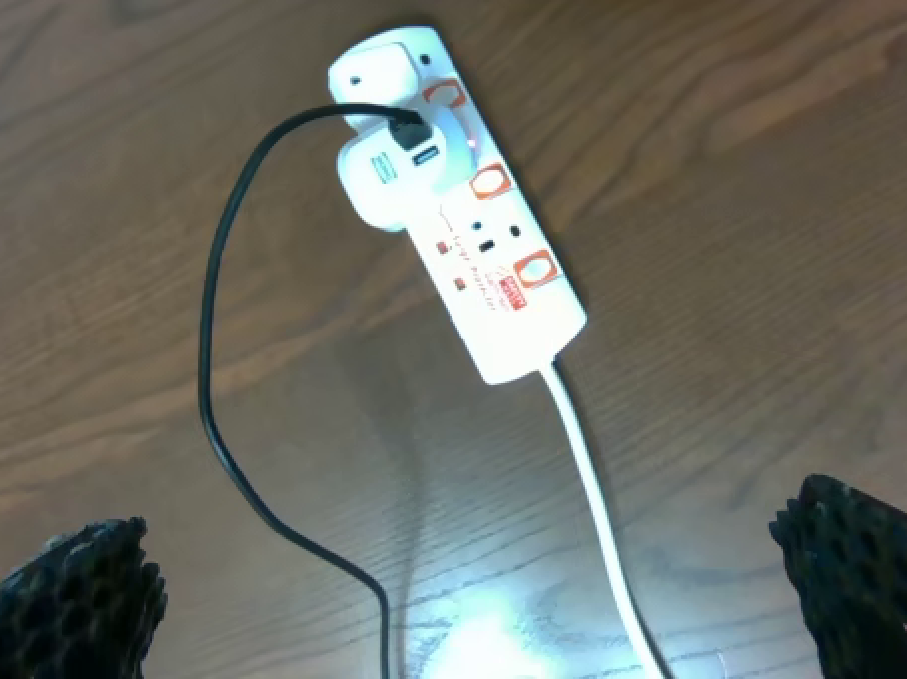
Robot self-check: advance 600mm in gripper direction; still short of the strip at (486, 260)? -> Nope
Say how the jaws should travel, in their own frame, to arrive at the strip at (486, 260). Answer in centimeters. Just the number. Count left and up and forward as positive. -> (-2.3, -4.6, 25.8)
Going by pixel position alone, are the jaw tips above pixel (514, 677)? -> Yep
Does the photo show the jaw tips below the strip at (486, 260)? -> Yep
